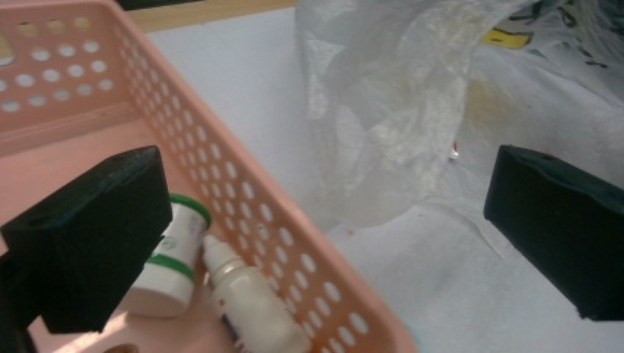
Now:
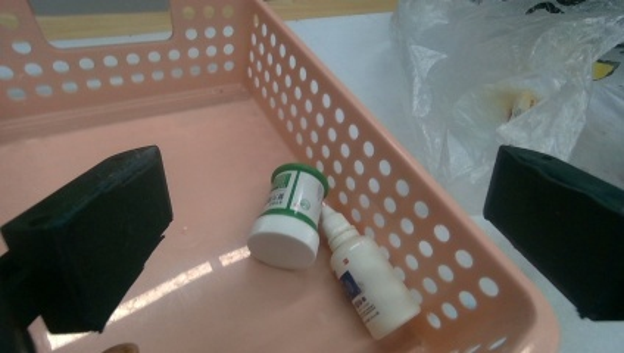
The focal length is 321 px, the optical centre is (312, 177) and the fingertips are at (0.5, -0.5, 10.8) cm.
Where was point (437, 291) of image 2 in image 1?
[321, 326]
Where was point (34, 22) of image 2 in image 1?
out of view
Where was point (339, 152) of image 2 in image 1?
[212, 174]
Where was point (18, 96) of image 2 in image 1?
out of view
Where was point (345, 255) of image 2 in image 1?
[222, 294]
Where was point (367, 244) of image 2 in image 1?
[250, 277]
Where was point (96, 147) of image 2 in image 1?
out of view
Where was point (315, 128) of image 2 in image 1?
[190, 149]
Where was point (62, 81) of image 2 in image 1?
out of view
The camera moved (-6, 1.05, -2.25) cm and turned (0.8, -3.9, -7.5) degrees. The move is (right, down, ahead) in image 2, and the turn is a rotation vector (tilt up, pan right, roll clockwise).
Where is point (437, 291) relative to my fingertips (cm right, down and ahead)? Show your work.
In image 1: (321, 326)
Lens distortion: small
Without the rotation = (321, 326) rotated by (-0.8, 3.9, 7.5) degrees = (323, 333)
Disparity in x = 323 - 437 = -114 px
Pixels from centre = 323 - 312 = 11 px
Depth = (focal length · move right - pixels from centre · move ahead) / disparity = (321 · (-6) - 11 · (-2.25)) / (-114) = (-1926 - (-24.75)) / (-114) = -1901.25 / (-114) = 16.7 cm
Right of the camera = (x - centre x) · depth / focal length = (437 - 312) · 16.7 / 321 = 6.5 cm
Down from the camera = (y - centre y) · depth / focal length = (291 - 177) · 16.7 / 321 = 5.9 cm
Offset = (right, down, depth) - fingertips = (6.5, 5.9, 16.7) - (0.5, -0.5, 10.8) = (6.0, 6.4, 5.9) cm
If I closed now, would that point be between the fingertips? no
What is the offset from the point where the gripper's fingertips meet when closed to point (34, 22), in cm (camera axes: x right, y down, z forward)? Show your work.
In image 1: out of view, so can't triangulate
Depth by eye ≈ 19.7 cm
Right of the camera ≈ -17.2 cm
Down from the camera ≈ -9.6 cm
Offset = (right, down, depth) - fingertips = (-17.2, -9.6, 19.7) - (0.5, -0.5, 10.8) = (-17.7, -9.1, 8.9) cm
If I closed now, would that point be between the fingertips? no
